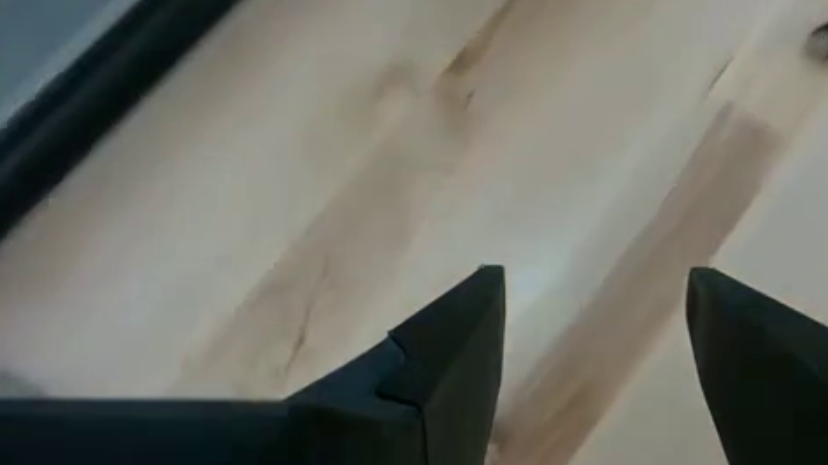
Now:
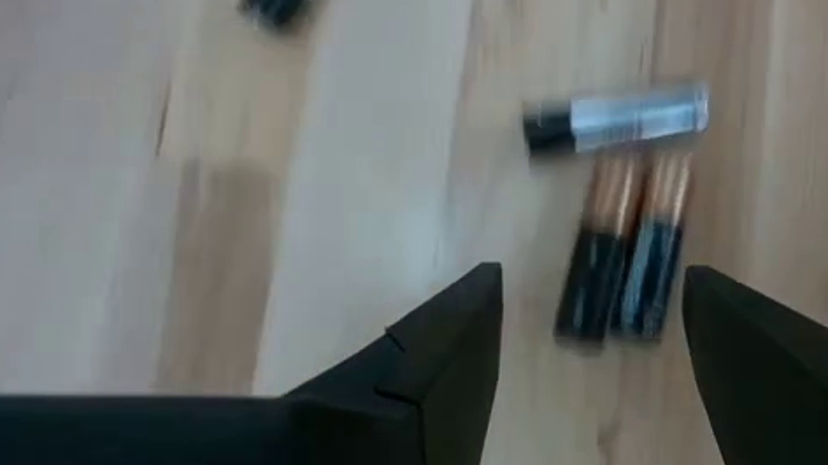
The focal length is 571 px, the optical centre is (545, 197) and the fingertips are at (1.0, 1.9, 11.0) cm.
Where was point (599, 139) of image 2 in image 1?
out of view
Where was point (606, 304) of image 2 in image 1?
out of view
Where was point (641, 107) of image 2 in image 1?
out of view
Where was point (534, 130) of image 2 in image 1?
out of view
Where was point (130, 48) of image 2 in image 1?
[718, 20]
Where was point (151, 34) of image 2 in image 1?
[735, 19]
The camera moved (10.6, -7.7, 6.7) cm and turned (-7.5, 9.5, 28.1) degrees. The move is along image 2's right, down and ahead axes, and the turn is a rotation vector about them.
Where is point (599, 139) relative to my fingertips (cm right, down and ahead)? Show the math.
Match in image 1: out of view, so can't triangulate
Depth by eye ≈ 15.7 cm
Right of the camera = (x - centre x) × depth / focal length = (599 - 545) × 15.7 / 571 = 1.5 cm
Down from the camera = (y - centre y) × depth / focal length = (139 - 197) × 15.7 / 571 = -1.6 cm
From the fingertips = (right, down, depth) - fingertips = (1.5, -1.6, 15.7) - (1.0, 1.9, 11.0) = (0.5, -3.5, 4.7) cm
Between the fingers? no
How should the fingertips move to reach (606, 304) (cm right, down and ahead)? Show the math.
Match in image 1: out of view, so can't triangulate
Depth by eye ≈ 15.0 cm
Right of the camera = (x - centre x) × depth / focal length = (606 - 545) × 15.0 / 571 = 1.6 cm
Down from the camera = (y - centre y) × depth / focal length = (304 - 197) × 15.0 / 571 = 2.8 cm
From the fingertips = (right, down, depth) - fingertips = (1.6, 2.8, 15.0) - (1.0, 1.9, 11.0) = (0.6, 0.9, 4.0) cm
Between the fingers? no
